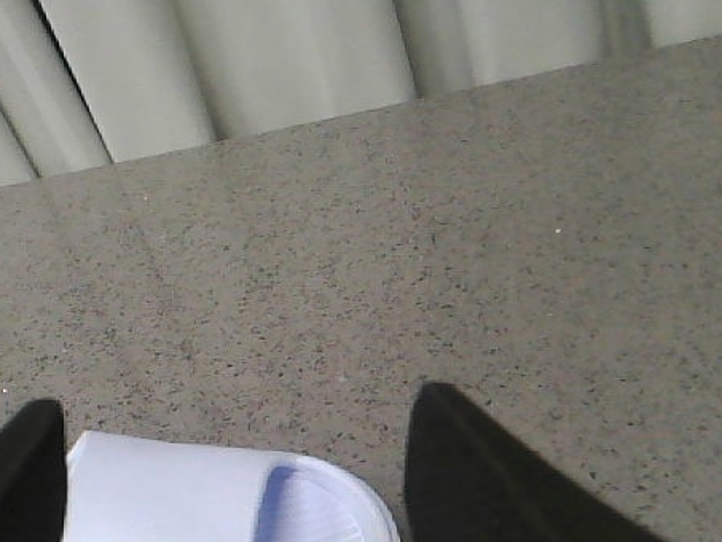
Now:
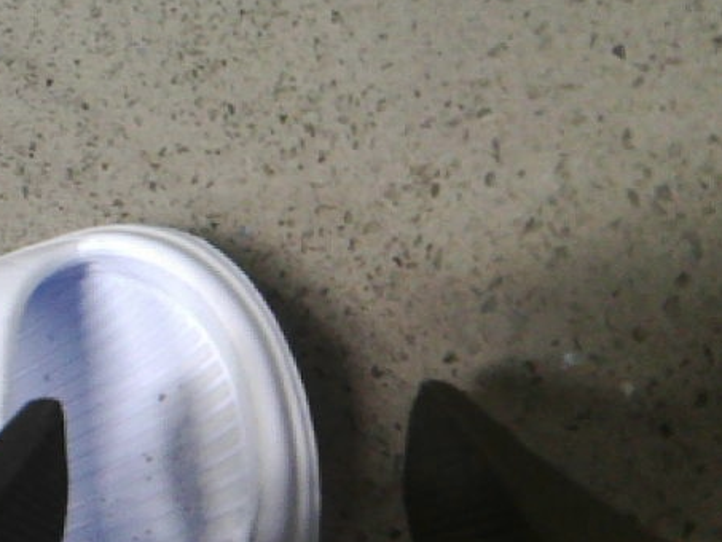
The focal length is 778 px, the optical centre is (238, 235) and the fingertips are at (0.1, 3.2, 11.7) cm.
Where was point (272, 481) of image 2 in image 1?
out of view
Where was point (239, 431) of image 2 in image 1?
out of view
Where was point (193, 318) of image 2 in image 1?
[351, 512]
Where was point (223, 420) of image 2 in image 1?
out of view
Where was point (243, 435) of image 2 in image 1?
out of view
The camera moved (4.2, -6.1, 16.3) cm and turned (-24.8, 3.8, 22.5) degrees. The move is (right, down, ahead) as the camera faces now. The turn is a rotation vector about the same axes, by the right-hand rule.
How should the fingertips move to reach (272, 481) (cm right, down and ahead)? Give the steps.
Same point in image 1: out of view, so can't triangulate
Depth by eye ≈ 12.4 cm
Right of the camera = (x − centre x) × depth / focal length = (272 − 238) × 12.4 / 778 = 0.5 cm
Down from the camera = (y − centre y) × depth / focal length = (481 − 235) × 12.4 / 778 = 3.9 cm
From the fingertips = (right, down, depth) − fingertips = (0.5, 3.9, 12.4) − (0.1, 3.2, 11.7) = (0.4, 0.7, 0.7) cm
Is that point where the fingertips would close? yes
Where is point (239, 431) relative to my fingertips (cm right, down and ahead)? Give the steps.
Same point in image 1: out of view, so can't triangulate
Depth by eye ≈ 13.3 cm
Right of the camera = (x − centre x) × depth / focal length = (239 − 238) × 13.3 / 778 = 0.0 cm
Down from the camera = (y − centre y) × depth / focal length = (431 − 235) × 13.3 / 778 = 3.4 cm
From the fingertips = (right, down, depth) − fingertips = (0.0, 3.4, 13.3) − (0.1, 3.2, 11.7) = (-0.1, 0.2, 1.6) cm
Is that point where the fingertips would close? maybe
